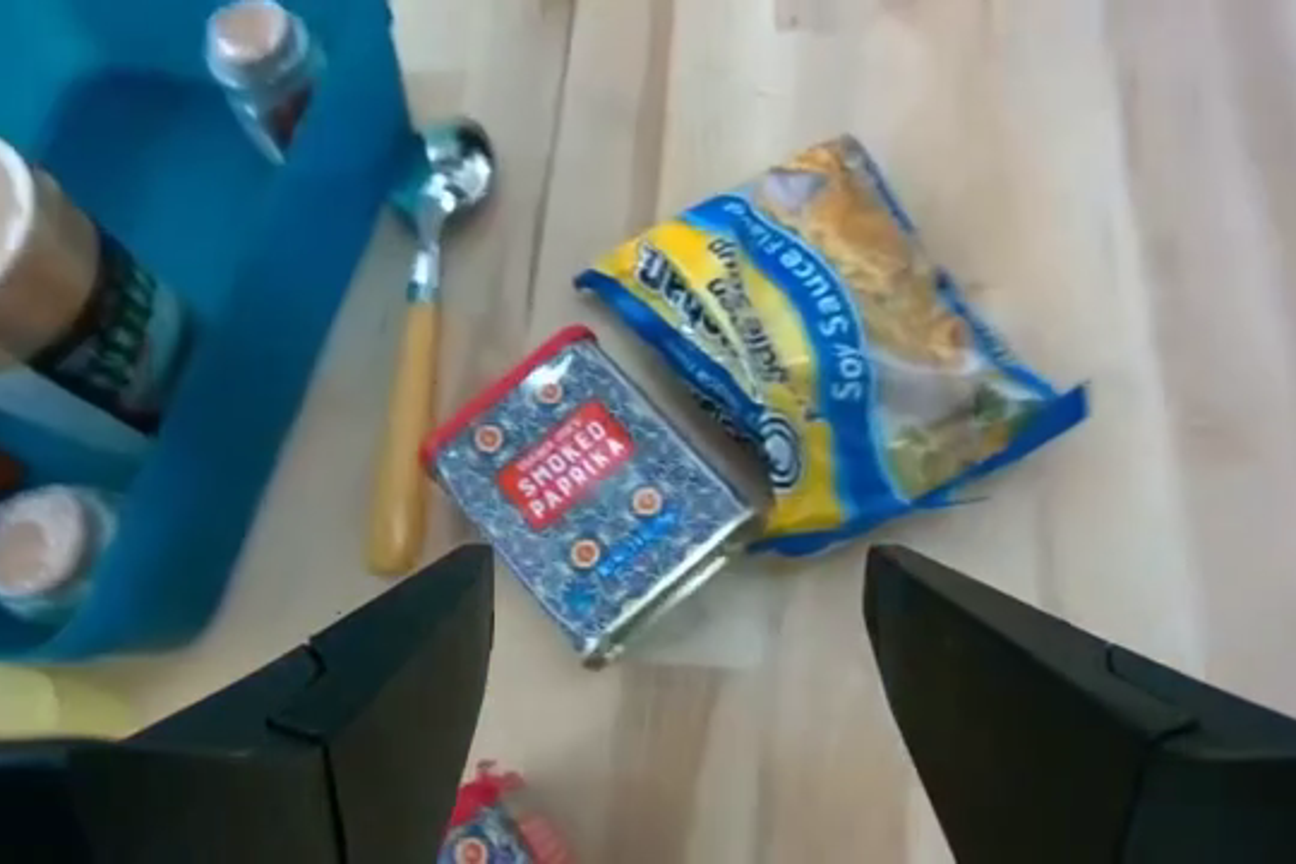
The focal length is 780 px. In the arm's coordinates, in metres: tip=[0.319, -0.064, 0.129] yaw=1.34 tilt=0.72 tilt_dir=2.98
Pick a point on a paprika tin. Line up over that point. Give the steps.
Paprika tin: at (589, 490)
Going straight down, the gripper lands at: (679, 664)
Gap right in the image ≈ -0.025 m
Gap up in the image ≈ 0.044 m
Image right, in the arm's axes = (cos(yaw), sin(yaw)) = (cos(1.34), sin(1.34)) = (0.229, 0.973)
Image up, in the arm's axes = (-sin(yaw), cos(yaw)) = (-0.973, 0.229)
Move = gap right × image right + gap up × image up = -0.025 × (0.229, 0.973) + 0.044 × (-0.973, 0.229) = (-0.049, -0.014) m
New position = tip + move = (0.319, -0.064) + (-0.049, -0.014) = (0.270, -0.078) m
Distance to move = √((-0.049)² + (-0.014)²) = 0.051 m
Lined up to begin with (within 0.02 m)? 0.051 ≥ 0.02, so no
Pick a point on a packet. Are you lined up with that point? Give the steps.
Packet: at (826, 337)
Going straight down, the gripper lands at: (679, 664)
Gap right in the image ≈ 0.048 m
Gap up in the image ≈ 0.096 m
Image right, in the arm's axes = (cos(yaw), sin(yaw)) = (cos(1.34), sin(1.34)) = (0.229, 0.973)
Image up, in the arm's axes = (-sin(yaw), cos(yaw)) = (-0.973, 0.229)
Move = gap right × image right + gap up × image up = 0.048 × (0.229, 0.973) + 0.096 × (-0.973, 0.229) = (-0.082, 0.069) m
New position = tip + move = (0.319, -0.064) + (-0.082, 0.069) = (0.237, 0.005) m
Distance to move = √((-0.082)² + 0.069²) = 0.107 m
Lined up (within 0.02 m)? 0.107 ≥ 0.02, so no
